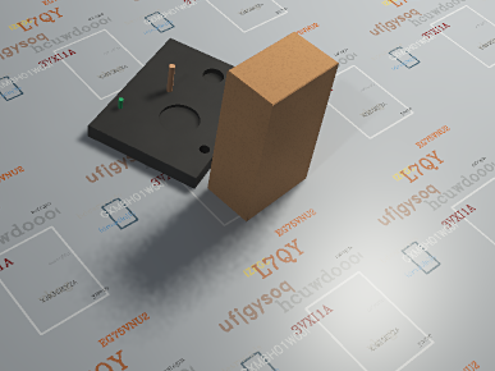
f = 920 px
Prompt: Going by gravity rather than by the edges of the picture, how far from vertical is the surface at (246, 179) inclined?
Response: 0°.

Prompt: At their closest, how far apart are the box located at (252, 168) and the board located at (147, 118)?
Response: 1 cm.

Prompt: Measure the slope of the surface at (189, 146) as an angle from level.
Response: 0°.

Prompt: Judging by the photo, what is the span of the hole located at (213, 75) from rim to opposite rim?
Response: 2 cm.

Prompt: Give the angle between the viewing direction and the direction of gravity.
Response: 41°.

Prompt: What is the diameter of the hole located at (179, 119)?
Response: 4 cm.

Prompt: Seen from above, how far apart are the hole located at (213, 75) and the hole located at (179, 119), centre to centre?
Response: 7 cm.

